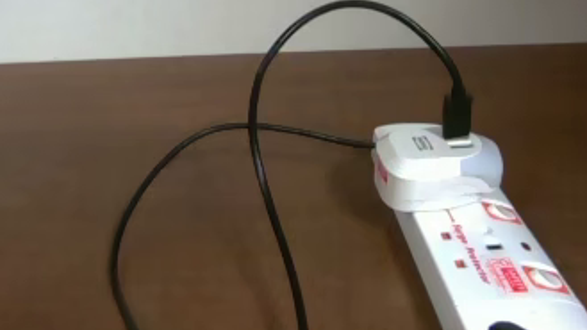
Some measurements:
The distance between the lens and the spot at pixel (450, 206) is 36 cm.
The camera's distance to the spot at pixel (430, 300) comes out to 34 cm.
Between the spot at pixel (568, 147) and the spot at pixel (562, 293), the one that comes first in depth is the spot at pixel (562, 293).
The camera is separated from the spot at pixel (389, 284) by 35 cm.
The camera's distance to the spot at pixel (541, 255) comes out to 33 cm.
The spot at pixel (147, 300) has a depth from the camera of 32 cm.
